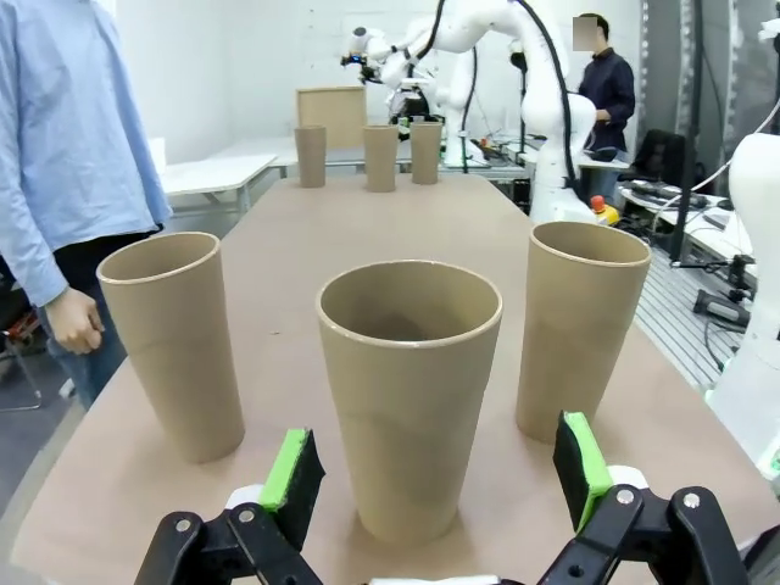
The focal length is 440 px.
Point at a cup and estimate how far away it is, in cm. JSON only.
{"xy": [407, 326], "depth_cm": 25.3}
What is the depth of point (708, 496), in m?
0.077
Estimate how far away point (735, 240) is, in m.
0.851
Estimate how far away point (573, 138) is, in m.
0.985
